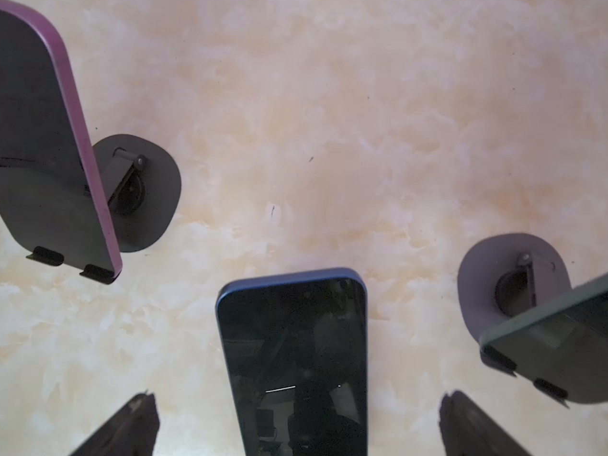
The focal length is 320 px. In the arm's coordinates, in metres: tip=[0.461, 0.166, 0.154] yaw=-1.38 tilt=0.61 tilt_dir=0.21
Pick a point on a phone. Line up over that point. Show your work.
Phone: pixel (291, 321)
Going straight down, the gripper lands at: (295, 356)
Offset right in the picture ≈ -0.001 m
Offset up in the picture ≈ 0.016 m
Picture right, in the arm's axes = (cos(yaw), sin(yaw)) = (cos(-1.38), sin(-1.38)) = (0.190, -0.982)
Picture up, in the arm's axes = (-sin(yaw), cos(yaw)) = (0.982, 0.190)
Move = offset right × picture right + offset up × picture up = -0.001 × (0.190, -0.982) + 0.016 × (0.982, 0.190) = (0.016, 0.004) m
Goal = tip + move = (0.461, 0.166) + (0.016, 0.004) = (0.477, 0.170) m
Distance to move = √(0.016² + 0.004²) = 0.016 m
Lined up already (within 0.02 m)? 0.016 < 0.02, so yes
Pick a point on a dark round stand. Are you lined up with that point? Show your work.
Dark round stand: pixel (141, 175)
Going straight down, the gripper lands at: (295, 356)
Offset right in the picture ≈ -0.116 m
Offset up in the picture ≈ 0.109 m
Picture right, in the arm's axes = (cos(yaw), sin(yaw)) = (cos(-1.38), sin(-1.38)) = (0.190, -0.982)
Picture up, in the arm's axes = (-sin(yaw), cos(yaw)) = (0.982, 0.190)
Move = offset right × picture right + offset up × picture up = -0.116 × (0.190, -0.982) + 0.109 × (0.982, 0.190) = (0.085, 0.135) m
Goal = tip + move = (0.461, 0.166) + (0.085, 0.135) = (0.546, 0.301) m
Distance to move = √(0.085² + 0.135²) = 0.160 m
Lined up (within 0.02 m)? 0.160 ≥ 0.02, so no
